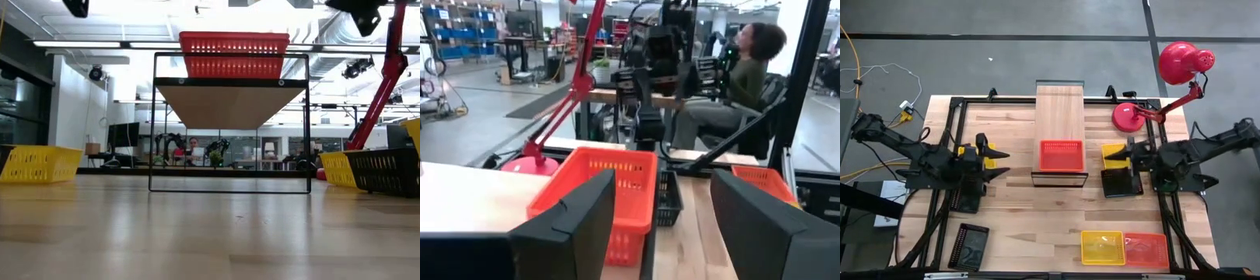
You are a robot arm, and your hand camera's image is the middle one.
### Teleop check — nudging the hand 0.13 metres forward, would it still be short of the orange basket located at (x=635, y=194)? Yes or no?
Yes.

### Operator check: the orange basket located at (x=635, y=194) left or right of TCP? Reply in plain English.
To line up with the orange basket located at (x=635, y=194), the gripper must shift left.

